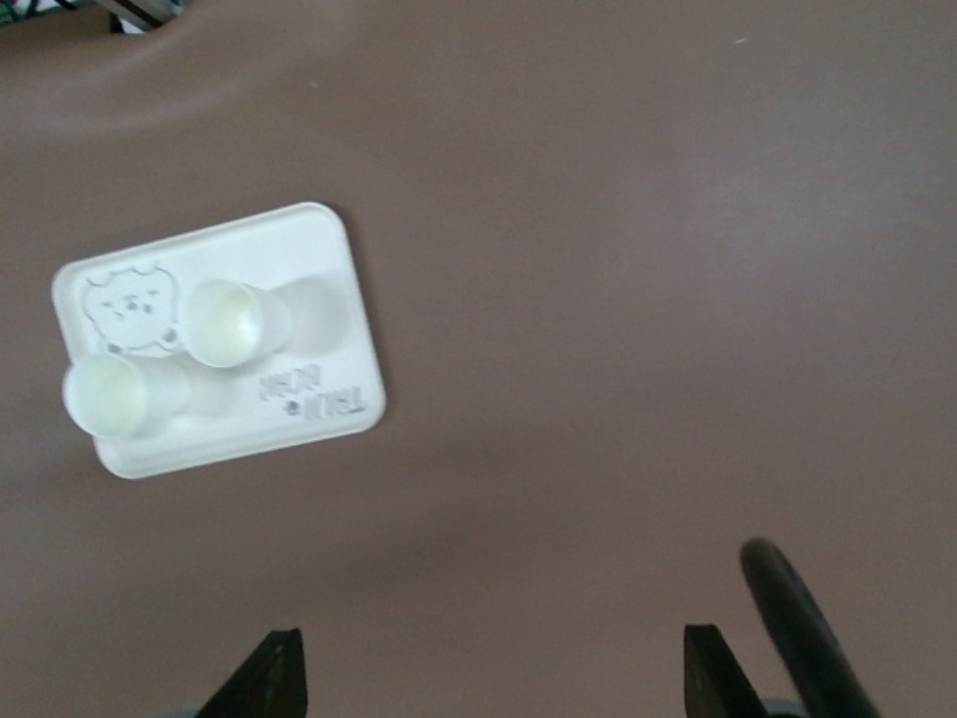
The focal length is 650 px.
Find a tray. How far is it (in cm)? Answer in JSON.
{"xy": [334, 283], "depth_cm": 60.9}
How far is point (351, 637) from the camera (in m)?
0.657
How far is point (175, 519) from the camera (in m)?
0.662
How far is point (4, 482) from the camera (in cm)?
67.8
